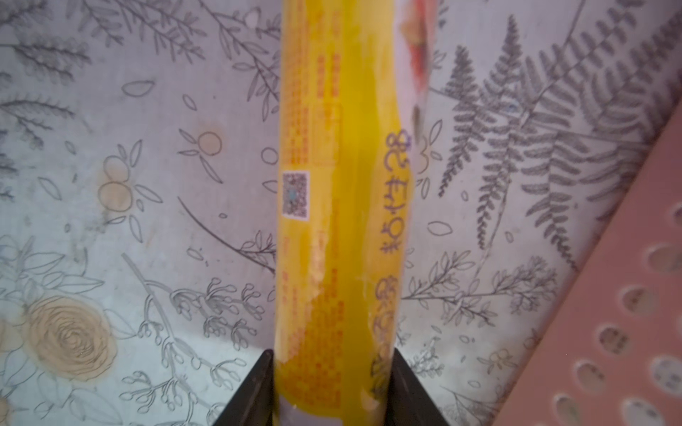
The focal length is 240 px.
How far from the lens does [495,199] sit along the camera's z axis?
0.09 m

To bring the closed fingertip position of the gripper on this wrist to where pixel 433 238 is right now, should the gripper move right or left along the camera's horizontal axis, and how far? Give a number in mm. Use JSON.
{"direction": "right", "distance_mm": 39}

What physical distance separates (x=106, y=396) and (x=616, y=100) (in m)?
0.24

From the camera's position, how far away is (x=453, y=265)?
3.76 inches

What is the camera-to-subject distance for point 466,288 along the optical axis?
3.83 inches

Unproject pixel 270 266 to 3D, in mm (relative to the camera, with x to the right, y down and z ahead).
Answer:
(-25, 18, 97)

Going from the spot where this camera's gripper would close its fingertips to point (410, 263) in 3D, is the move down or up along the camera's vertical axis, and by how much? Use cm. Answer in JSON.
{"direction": "up", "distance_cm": 3.4}

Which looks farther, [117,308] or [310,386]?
[117,308]

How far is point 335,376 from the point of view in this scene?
0.07 metres

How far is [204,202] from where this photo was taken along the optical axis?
0.301 ft

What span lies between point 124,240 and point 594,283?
0.586ft

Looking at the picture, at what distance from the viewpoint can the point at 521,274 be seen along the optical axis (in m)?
0.10

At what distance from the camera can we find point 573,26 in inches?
3.19

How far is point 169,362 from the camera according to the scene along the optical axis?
105mm

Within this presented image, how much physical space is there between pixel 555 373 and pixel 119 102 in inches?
7.22

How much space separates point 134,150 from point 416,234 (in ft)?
0.36

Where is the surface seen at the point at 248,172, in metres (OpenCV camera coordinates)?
(-0.032, -0.017, 0.090)

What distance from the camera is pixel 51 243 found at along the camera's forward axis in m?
0.09

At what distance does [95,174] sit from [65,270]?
0.04 meters

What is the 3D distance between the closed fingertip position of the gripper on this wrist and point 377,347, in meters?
0.04

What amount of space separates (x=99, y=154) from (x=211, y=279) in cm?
5.9

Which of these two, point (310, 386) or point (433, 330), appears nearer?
point (310, 386)

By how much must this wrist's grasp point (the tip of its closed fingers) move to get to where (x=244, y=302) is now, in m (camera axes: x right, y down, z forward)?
(-0.037, -0.018, 0.005)

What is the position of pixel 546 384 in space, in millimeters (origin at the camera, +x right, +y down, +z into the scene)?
(81, 58, 90)

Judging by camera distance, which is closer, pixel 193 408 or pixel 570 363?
pixel 570 363

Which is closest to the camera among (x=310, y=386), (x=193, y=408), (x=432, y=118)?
(x=310, y=386)

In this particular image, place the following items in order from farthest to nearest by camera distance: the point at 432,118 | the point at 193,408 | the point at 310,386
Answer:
the point at 193,408
the point at 432,118
the point at 310,386
